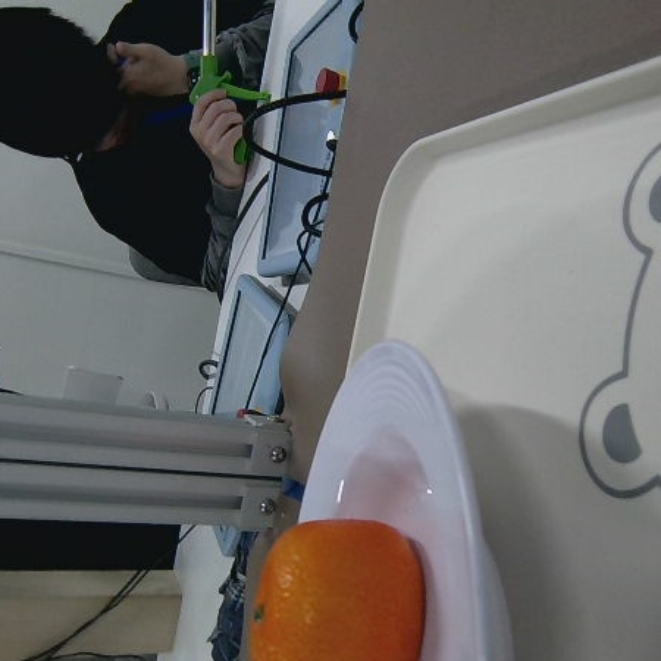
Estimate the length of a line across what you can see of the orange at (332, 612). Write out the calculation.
Actual size: about 5.1 cm
Endpoints: (253, 612), (423, 612)
Apparent size = 423 - 253 = 170 px
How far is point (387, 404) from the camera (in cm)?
24.2
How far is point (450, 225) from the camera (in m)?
0.30
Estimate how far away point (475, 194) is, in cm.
29.1
